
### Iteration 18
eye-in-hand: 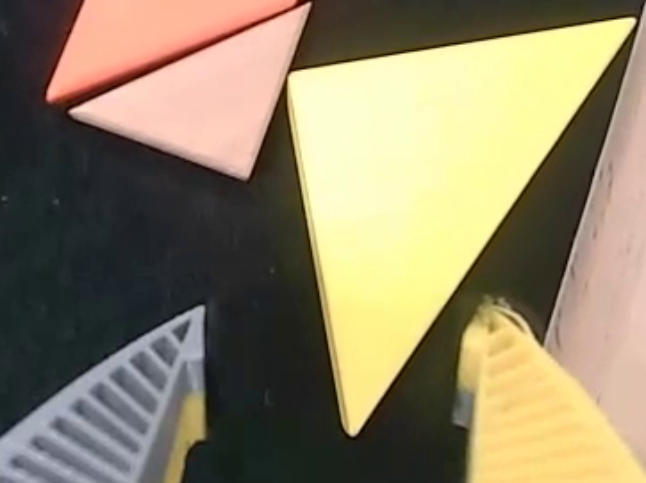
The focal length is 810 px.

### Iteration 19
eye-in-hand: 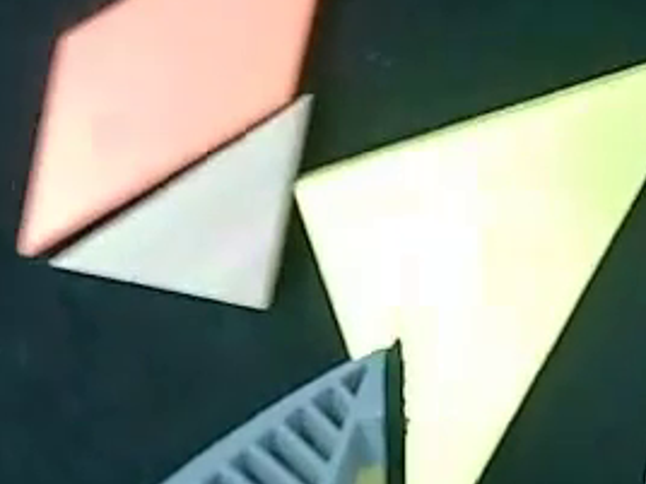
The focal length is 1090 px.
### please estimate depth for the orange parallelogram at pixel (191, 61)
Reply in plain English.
About 0.164 m from the camera.

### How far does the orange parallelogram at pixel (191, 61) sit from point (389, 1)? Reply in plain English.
0.031 m or so.

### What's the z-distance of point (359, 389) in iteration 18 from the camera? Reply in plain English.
0.151 m or so.


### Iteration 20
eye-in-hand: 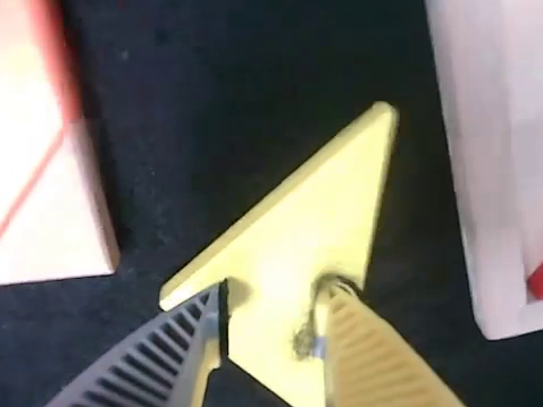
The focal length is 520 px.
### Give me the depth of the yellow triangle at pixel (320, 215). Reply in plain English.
Depth: 0.110 m.

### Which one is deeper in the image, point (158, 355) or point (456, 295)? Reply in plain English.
Point (456, 295) is more distant.

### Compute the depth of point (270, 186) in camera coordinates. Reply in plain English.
Looks like 0.108 m.

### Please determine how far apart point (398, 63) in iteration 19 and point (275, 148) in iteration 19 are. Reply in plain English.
Straight line: 0.023 m.

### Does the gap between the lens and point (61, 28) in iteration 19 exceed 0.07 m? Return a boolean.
true

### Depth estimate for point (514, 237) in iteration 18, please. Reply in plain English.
Around 0.162 m.

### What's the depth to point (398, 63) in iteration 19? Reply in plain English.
0.169 m.

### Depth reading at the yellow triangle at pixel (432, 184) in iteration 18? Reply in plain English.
Estimated at 0.150 m.

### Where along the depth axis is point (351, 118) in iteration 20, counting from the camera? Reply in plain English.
Maybe 0.102 m.

